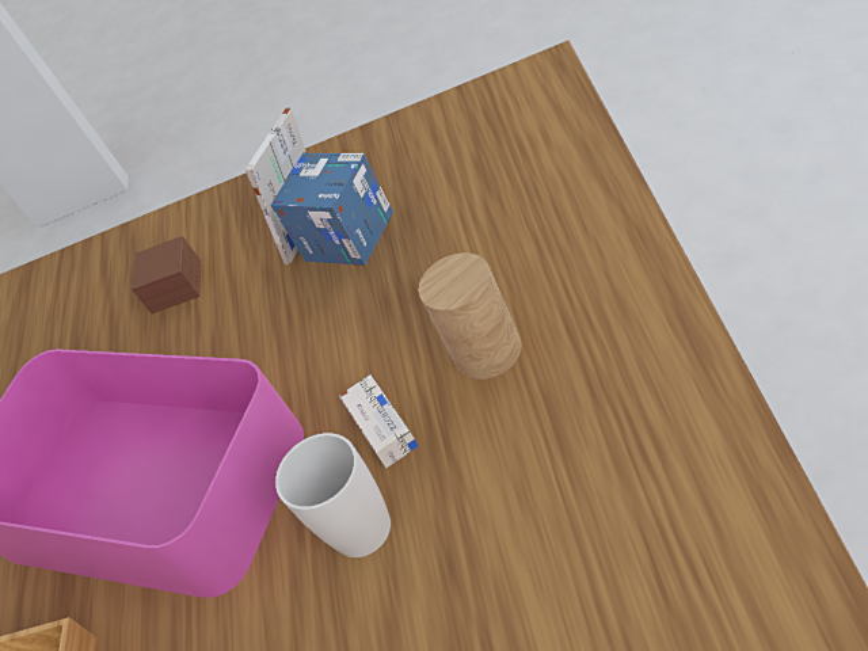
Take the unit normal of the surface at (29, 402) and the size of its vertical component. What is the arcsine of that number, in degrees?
0
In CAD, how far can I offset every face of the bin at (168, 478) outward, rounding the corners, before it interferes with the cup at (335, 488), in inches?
1.9
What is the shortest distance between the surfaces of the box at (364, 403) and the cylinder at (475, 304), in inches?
2.2
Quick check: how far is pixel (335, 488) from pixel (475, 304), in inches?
6.3
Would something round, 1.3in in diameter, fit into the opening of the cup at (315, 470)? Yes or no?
Yes.
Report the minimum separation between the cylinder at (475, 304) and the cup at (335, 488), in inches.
4.4
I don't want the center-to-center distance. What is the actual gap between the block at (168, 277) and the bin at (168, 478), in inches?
3.8
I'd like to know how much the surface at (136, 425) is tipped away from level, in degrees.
0
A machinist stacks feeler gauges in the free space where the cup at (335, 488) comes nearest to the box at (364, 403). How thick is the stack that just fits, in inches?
1.0
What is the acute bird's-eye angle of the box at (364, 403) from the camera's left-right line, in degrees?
61
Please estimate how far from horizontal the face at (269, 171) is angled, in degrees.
79
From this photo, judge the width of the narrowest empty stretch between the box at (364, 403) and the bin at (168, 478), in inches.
1.5
